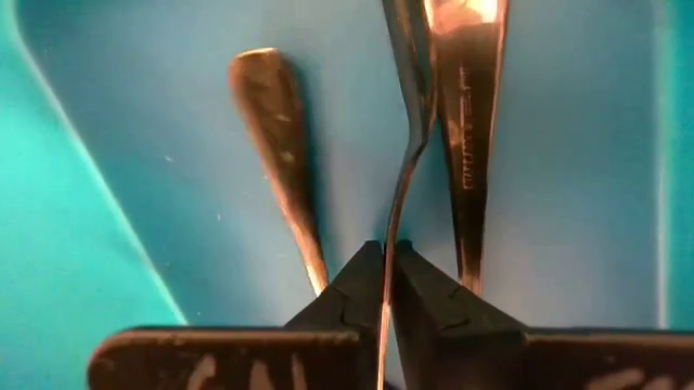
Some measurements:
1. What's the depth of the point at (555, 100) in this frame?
Looking through the camera, the point at (555, 100) is about 7.9 cm away.
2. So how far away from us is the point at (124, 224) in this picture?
The camera sees the point at (124, 224) at a depth of 12.7 cm.
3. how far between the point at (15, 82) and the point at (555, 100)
From the point at (15, 82) to the point at (555, 100) it is 15.6 cm.
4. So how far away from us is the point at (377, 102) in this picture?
The depth at the point at (377, 102) is 8.7 cm.
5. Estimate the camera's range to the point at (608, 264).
The distance from the camera to the point at (608, 264) is 9.4 cm.
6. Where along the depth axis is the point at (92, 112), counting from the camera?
The distance between the camera and the point at (92, 112) comes out to 11.0 cm.
